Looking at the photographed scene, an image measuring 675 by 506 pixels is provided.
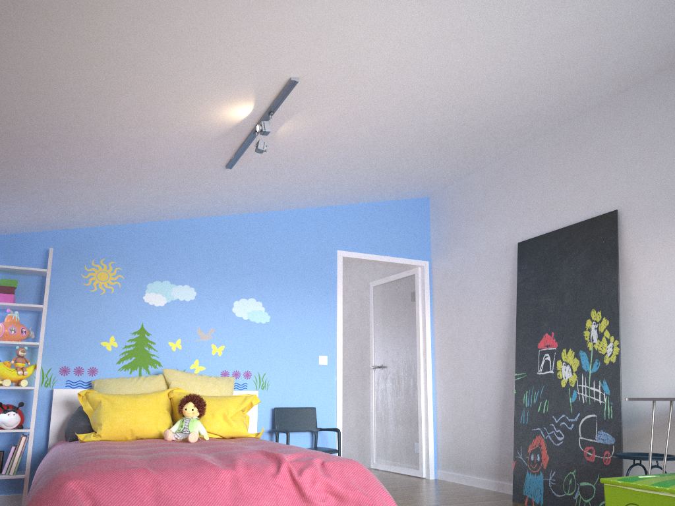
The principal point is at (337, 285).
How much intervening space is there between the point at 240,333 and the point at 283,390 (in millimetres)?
619

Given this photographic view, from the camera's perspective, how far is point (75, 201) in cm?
394

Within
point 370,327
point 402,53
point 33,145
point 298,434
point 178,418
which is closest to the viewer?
point 402,53

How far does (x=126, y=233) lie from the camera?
4.73 metres

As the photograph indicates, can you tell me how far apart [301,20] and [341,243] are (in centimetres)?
332

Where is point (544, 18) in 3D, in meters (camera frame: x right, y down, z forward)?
(0.96, -1.24, 2.71)

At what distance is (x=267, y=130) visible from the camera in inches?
121

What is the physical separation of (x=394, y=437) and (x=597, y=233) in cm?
304

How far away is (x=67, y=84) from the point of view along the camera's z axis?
2.43 meters

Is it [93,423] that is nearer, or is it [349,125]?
[349,125]

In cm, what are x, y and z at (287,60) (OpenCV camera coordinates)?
(-22, -101, 261)

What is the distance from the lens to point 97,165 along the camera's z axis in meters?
3.37

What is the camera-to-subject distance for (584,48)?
3147 mm

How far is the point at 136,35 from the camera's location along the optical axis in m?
2.19

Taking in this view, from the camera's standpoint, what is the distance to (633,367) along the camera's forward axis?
12.4 ft

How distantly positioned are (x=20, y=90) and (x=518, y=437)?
3.86m

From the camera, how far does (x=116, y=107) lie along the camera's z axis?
2.72m

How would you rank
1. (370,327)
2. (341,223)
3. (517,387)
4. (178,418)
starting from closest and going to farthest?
(178,418) → (517,387) → (341,223) → (370,327)

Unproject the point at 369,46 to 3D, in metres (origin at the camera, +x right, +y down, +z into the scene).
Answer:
(0.14, -1.08, 2.64)

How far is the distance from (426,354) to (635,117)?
282 cm

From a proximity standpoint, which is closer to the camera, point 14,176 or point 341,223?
point 14,176

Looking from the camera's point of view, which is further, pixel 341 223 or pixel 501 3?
pixel 341 223

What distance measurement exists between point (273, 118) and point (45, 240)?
232 centimetres
